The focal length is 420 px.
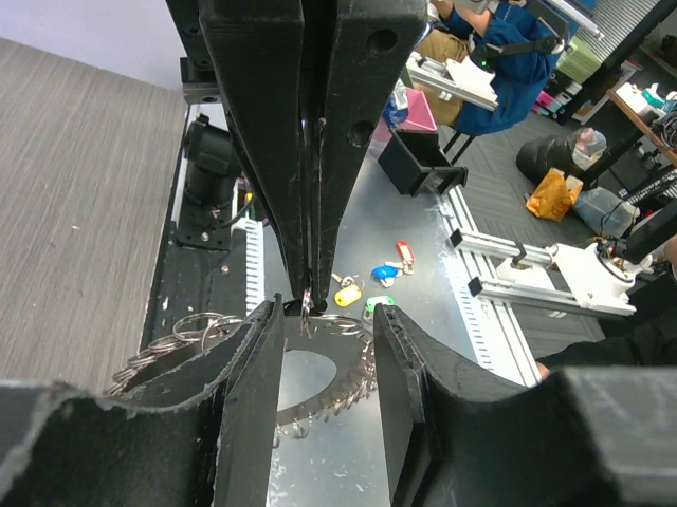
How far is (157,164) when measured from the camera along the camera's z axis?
0.612 metres

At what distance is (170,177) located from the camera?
0.605 m

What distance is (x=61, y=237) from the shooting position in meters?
0.478

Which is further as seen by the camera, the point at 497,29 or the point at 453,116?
the point at 453,116

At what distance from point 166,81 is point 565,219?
3.062 meters

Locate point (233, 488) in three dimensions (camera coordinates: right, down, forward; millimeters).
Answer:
(-19, 42, 75)

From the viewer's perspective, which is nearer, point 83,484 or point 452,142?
point 83,484

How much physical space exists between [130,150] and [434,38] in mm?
1181

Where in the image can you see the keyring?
(307, 300)

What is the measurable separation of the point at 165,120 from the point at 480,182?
8.243 feet

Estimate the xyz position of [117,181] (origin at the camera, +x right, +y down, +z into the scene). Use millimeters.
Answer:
(-302, -102, 562)

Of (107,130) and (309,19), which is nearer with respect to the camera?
(309,19)

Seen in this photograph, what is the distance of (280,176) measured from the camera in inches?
5.19

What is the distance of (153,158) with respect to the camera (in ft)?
2.019

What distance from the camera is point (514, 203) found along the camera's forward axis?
286.5 centimetres

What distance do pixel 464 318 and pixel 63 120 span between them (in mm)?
677

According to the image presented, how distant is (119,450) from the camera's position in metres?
0.040

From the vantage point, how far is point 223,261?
55.1cm
